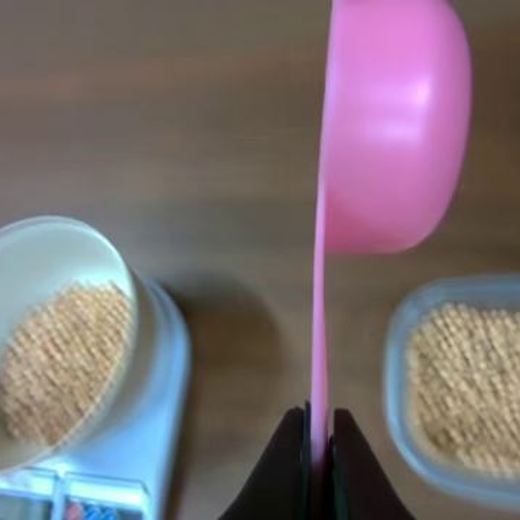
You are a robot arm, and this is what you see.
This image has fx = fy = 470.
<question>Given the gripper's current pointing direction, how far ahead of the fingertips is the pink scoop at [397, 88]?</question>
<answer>1.4 inches.</answer>
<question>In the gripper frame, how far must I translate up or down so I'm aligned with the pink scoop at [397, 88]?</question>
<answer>2.5 inches up.</answer>
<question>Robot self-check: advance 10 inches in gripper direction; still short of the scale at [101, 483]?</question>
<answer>Nope.</answer>
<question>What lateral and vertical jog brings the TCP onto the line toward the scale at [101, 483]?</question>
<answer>6.2 inches to the left / 8.4 inches down.</answer>
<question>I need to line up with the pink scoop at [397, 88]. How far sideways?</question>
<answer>0.7 inches to the right.</answer>
